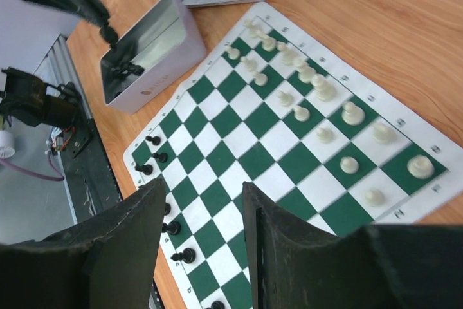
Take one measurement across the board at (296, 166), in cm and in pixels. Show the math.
Real size ≈ 33.9 cm
Opposite edges: (181, 293), (373, 83)
Size in pixels = √((373 − 181)² + (293 − 83)²) = 285 px
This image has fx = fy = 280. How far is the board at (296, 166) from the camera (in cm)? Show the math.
Distance from the camera = focal length × real size ÷ size in pixels = 280 × 33.9 ÷ 285 = 33.3 cm
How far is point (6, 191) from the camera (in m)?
0.728
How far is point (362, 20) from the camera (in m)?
0.307
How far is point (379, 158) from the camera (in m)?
0.268
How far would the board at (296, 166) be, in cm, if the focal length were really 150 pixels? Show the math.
Distance from the camera = focal length × real size ÷ size in pixels = 150 × 33.9 ÷ 285 = 17.8 cm
